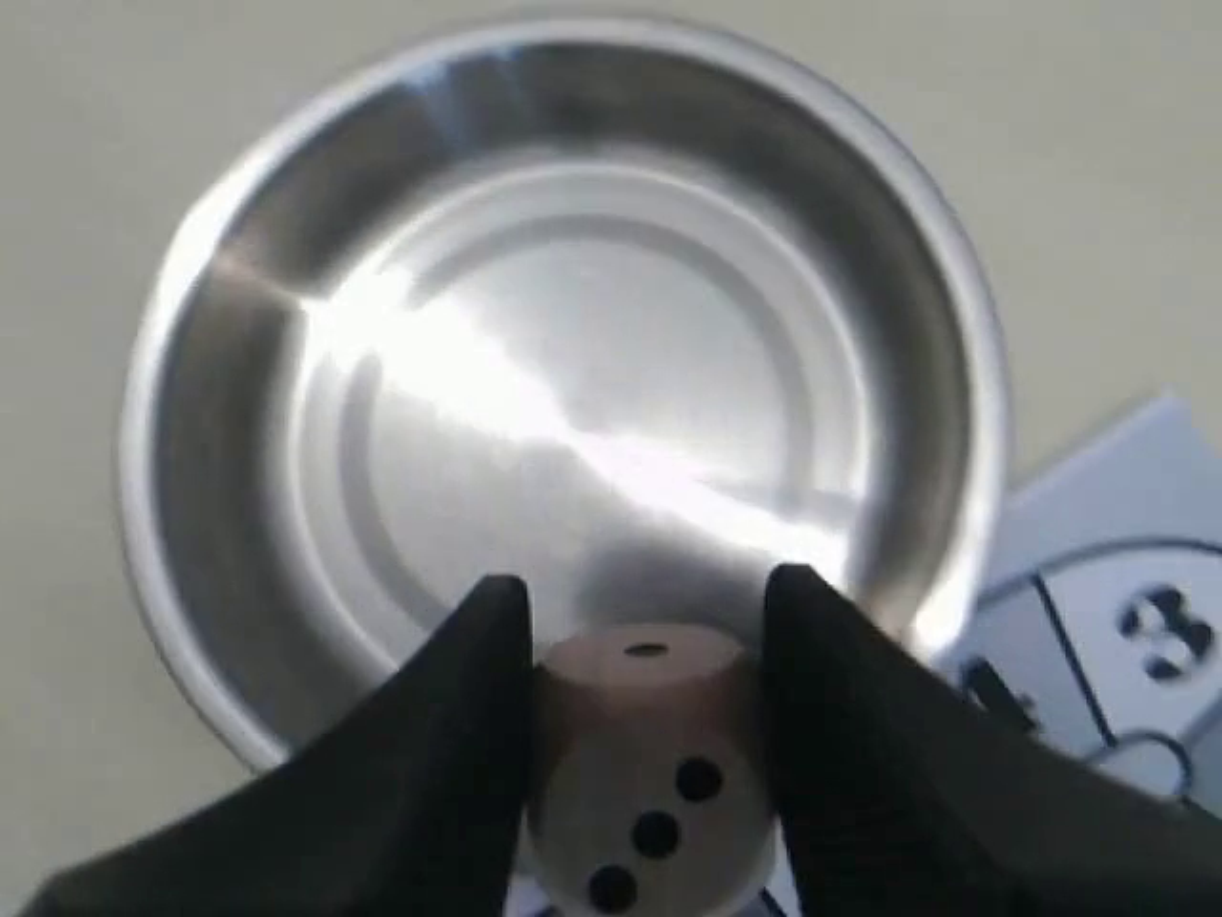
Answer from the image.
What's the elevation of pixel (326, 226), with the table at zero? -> 0.9 inches.
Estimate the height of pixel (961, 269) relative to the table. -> 1.8 inches.
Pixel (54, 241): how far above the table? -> 0.0 inches.
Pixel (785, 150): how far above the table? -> 1.3 inches.
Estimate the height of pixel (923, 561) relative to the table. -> 1.4 inches.
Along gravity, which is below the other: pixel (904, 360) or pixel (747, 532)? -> Pixel (747, 532).
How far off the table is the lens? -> 9.1 inches.
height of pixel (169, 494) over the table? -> 1.6 inches.
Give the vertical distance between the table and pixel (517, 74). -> 1.5 inches.
